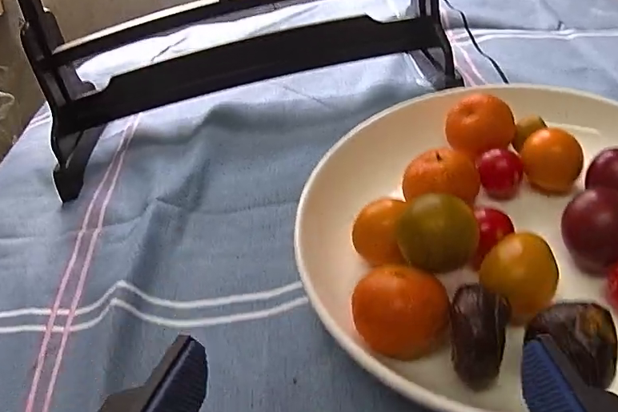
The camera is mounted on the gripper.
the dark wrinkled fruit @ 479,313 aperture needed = 2.1 centimetres
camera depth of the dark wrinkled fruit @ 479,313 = 18.0 centimetres
